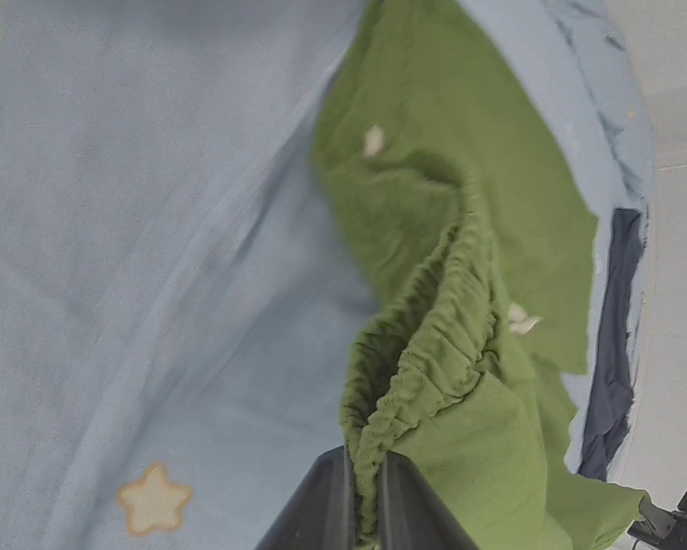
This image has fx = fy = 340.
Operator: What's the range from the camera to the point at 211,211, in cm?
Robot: Approximately 14.1 cm.
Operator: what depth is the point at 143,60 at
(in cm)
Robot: Approximately 12.0 cm.
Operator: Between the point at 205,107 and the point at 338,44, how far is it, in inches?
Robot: Approximately 3.7 in.
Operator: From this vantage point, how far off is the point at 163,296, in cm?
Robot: Approximately 13.0 cm.
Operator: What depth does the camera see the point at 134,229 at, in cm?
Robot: Approximately 12.4 cm.
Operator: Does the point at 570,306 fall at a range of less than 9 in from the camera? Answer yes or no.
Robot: No.
